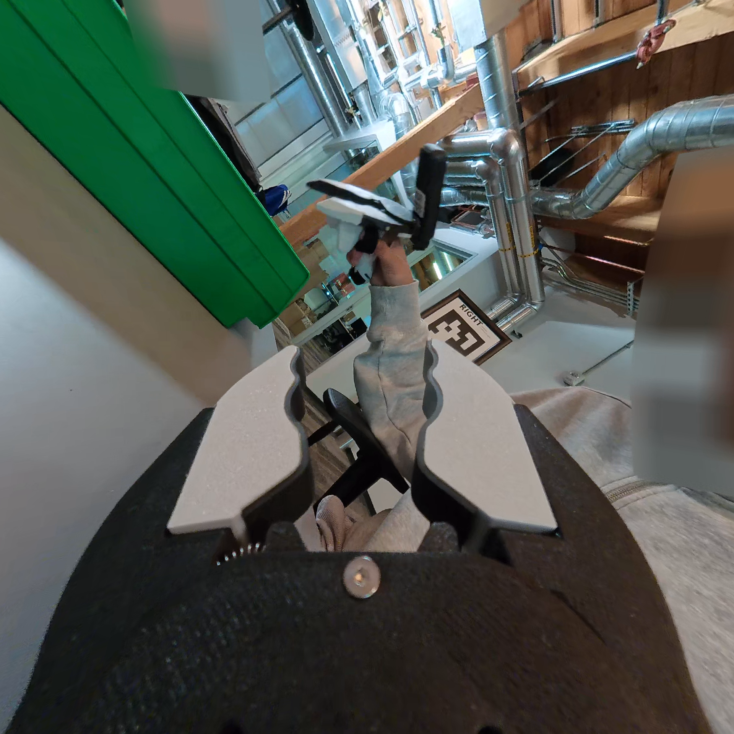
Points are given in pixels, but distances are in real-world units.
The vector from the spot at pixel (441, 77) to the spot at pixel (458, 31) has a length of 1.2 feet.
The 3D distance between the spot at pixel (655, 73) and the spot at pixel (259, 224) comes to 10.7 feet.
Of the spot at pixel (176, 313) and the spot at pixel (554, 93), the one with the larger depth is the spot at pixel (554, 93).
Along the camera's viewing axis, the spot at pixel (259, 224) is 0.9 feet out.
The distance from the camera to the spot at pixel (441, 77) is 8.1 feet.
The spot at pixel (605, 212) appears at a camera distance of 8.7 feet.
